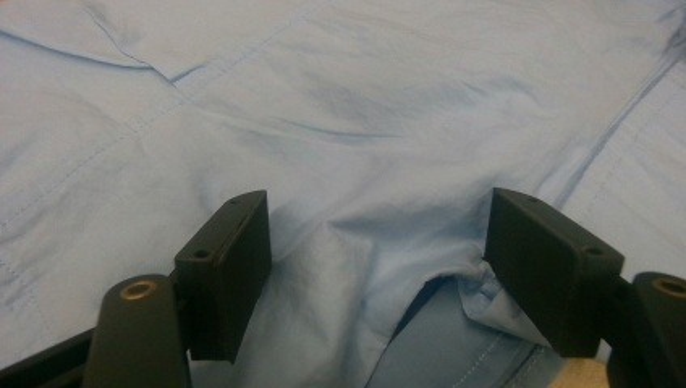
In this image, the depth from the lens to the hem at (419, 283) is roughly 88 mm.
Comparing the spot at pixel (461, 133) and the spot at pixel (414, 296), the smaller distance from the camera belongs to the spot at pixel (414, 296).
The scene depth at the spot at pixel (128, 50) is 149 mm.
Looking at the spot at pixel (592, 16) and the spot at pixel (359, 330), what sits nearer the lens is the spot at pixel (359, 330).
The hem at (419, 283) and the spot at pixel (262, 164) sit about 59 mm from each other.
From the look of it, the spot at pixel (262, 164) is 111 mm from the camera.
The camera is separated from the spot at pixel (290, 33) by 150 mm.
